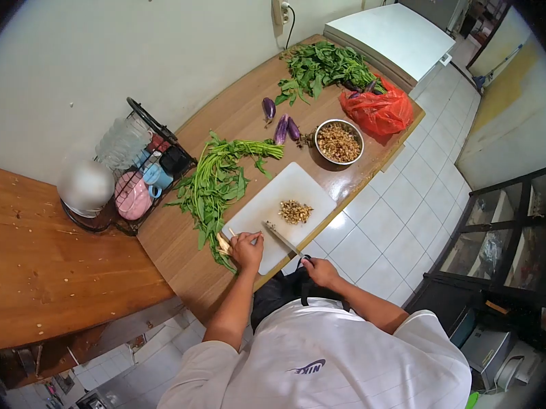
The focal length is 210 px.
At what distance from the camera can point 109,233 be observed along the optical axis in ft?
2.034

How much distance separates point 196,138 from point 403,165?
5.011 feet

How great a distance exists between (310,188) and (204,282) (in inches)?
20.77

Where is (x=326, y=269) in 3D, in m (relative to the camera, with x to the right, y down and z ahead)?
(0.159, 0.193, 0.590)

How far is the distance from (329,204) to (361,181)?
15.7 centimetres

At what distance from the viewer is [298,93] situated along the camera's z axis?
2.664 feet

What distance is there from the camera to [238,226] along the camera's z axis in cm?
73.7

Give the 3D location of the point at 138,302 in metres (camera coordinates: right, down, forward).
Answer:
(-0.431, 0.310, 0.516)

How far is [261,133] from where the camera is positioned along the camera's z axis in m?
0.800

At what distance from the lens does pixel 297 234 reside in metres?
0.721

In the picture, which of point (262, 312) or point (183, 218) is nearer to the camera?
point (262, 312)

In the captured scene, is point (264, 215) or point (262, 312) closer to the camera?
point (262, 312)

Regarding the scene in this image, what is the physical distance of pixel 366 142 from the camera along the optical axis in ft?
2.452

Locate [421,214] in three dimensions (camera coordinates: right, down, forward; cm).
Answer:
(121.3, 6.9, 139.0)

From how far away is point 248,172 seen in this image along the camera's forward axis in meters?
0.773

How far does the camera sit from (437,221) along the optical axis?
53.36 inches

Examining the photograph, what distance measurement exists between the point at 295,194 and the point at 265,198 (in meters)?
0.106

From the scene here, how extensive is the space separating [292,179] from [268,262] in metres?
0.307

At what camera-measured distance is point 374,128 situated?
71.2 centimetres

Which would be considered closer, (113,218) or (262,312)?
(262,312)

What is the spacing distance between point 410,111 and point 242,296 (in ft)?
2.925
